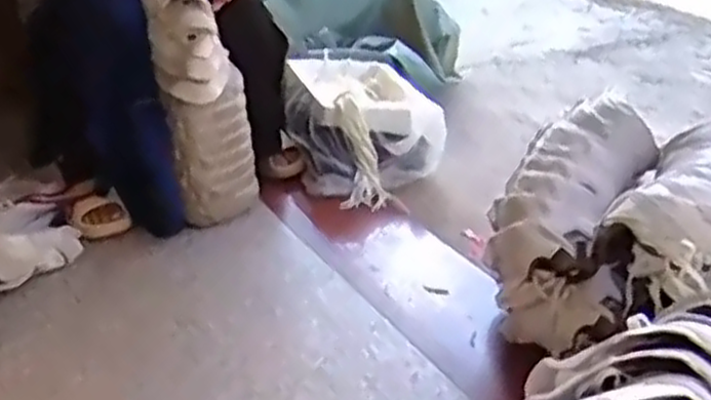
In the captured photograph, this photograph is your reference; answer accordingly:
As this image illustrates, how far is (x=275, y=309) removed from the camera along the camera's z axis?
1.353 m

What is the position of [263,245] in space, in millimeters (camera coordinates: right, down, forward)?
(-175, 86, 1513)

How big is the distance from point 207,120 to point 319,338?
0.450 m

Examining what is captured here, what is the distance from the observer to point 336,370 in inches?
47.10

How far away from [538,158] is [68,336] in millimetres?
802

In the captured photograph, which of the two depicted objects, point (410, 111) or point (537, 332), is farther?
point (410, 111)

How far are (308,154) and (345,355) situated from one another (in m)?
0.590

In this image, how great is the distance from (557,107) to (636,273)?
4.401 ft

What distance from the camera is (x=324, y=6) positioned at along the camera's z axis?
215.7 centimetres

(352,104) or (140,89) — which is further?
(352,104)

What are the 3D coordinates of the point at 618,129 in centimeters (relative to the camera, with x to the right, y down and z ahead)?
(38.9, -10.4, 116.7)

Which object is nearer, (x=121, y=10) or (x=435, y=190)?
(x=121, y=10)

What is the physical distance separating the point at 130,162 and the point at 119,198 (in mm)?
77

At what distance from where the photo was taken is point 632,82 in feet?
9.157

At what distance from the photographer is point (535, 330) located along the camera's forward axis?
1156 mm

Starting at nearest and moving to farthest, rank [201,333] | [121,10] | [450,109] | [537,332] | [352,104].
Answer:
[537,332] < [201,333] < [121,10] < [352,104] < [450,109]

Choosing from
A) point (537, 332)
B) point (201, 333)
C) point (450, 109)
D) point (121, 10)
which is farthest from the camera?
point (450, 109)

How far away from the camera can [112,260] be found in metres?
1.491

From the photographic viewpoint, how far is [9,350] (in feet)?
4.136

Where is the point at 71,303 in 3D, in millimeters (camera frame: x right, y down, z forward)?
(-488, 177, 1381)

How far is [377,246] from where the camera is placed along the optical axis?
59.23 inches

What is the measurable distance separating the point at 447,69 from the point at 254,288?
110.7 cm

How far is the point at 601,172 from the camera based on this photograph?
1196mm
